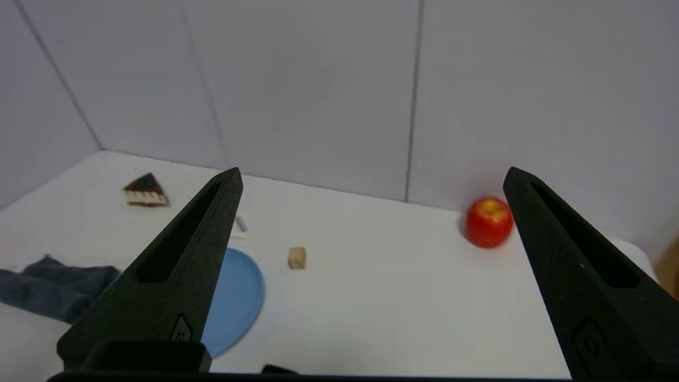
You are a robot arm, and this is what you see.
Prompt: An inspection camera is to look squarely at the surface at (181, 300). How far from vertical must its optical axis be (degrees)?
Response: 88

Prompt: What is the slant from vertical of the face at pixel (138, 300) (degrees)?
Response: 83

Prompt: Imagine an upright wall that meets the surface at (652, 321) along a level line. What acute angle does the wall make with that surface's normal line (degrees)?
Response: 8

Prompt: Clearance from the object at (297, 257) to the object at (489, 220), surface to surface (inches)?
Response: 10.6

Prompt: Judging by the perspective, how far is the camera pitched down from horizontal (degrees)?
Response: 38

